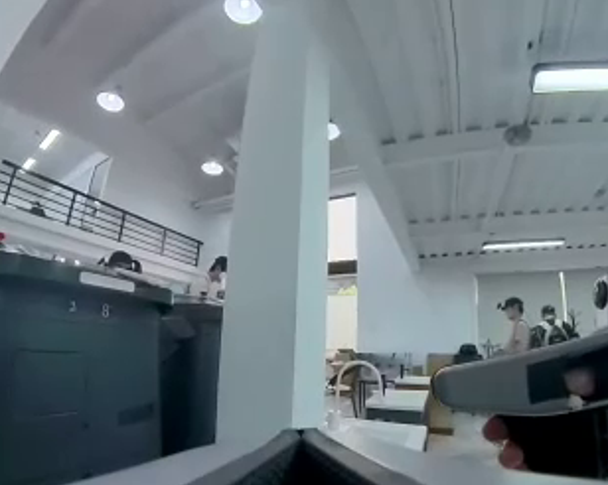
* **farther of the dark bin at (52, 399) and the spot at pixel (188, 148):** The spot at pixel (188, 148).
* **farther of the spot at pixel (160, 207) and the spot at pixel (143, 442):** The spot at pixel (160, 207).
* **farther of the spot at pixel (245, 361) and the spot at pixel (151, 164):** The spot at pixel (151, 164).
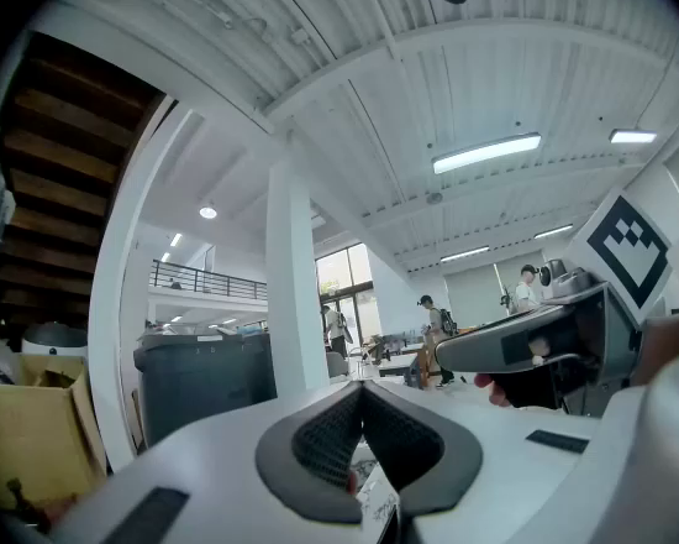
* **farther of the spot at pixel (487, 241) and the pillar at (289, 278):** The spot at pixel (487, 241).
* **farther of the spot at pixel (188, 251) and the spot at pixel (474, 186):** The spot at pixel (188, 251).
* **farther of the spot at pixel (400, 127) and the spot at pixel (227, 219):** The spot at pixel (227, 219).
